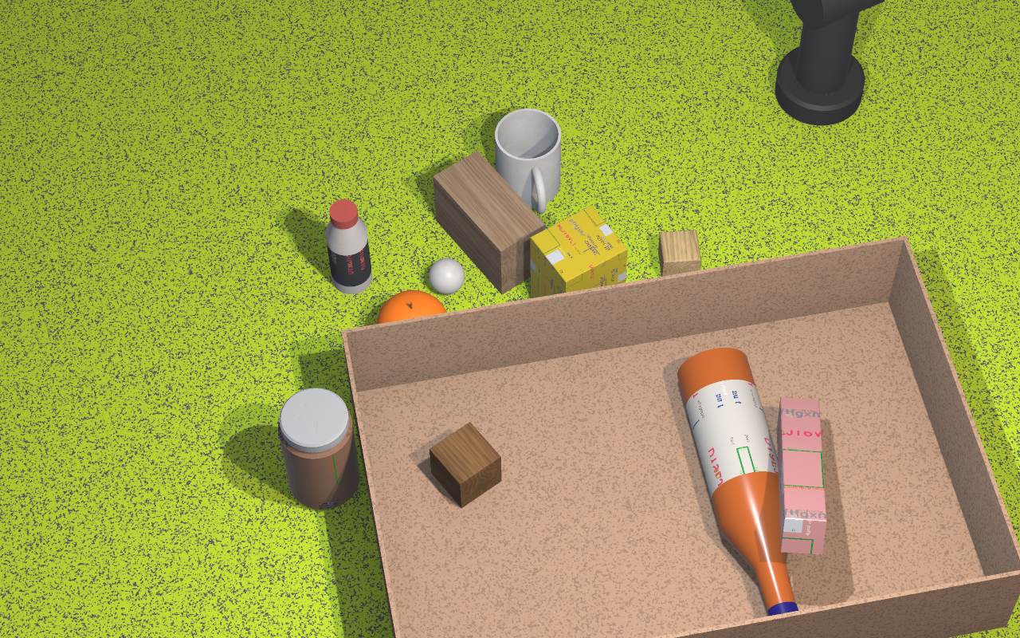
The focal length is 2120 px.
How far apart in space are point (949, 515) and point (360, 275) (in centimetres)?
67.7

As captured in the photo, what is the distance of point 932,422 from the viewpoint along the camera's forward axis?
222.7 centimetres

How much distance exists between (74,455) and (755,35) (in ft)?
3.099

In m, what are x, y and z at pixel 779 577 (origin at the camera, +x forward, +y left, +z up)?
(2.078, -0.265, -0.254)

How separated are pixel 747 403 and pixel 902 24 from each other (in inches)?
24.49

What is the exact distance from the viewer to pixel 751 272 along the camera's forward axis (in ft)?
7.273

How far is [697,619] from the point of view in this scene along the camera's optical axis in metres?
2.112

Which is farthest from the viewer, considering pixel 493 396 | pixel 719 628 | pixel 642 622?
pixel 493 396

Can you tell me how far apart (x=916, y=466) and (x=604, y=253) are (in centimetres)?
39.3

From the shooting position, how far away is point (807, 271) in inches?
88.05

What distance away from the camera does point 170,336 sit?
230.9 centimetres

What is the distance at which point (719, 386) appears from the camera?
85.56 inches

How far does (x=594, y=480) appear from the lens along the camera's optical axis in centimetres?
220.1

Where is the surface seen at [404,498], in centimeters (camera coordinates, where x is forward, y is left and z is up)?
(219.1, 10.9, -18.6)

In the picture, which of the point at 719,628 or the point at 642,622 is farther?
the point at 642,622

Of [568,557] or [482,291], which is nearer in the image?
[568,557]

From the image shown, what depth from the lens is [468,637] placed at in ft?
6.904
